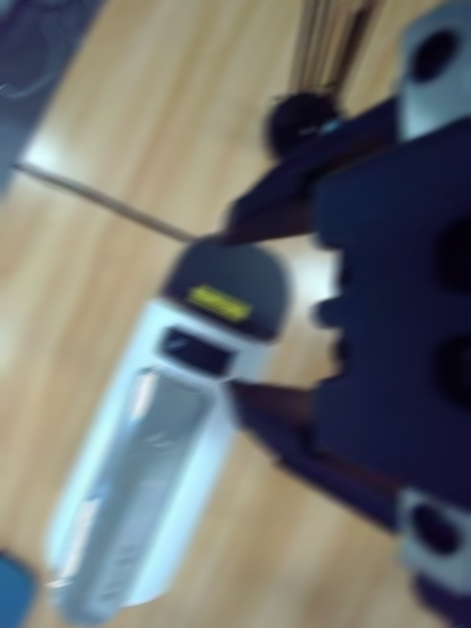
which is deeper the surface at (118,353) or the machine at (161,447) surface at (118,353)
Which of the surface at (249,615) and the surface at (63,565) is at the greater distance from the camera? surface at (249,615)
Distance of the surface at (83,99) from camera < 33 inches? Yes
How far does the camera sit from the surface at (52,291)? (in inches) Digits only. 17.0
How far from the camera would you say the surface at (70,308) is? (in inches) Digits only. 16.9
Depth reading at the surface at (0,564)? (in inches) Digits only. 16.3
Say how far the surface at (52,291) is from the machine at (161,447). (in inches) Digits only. 13.0
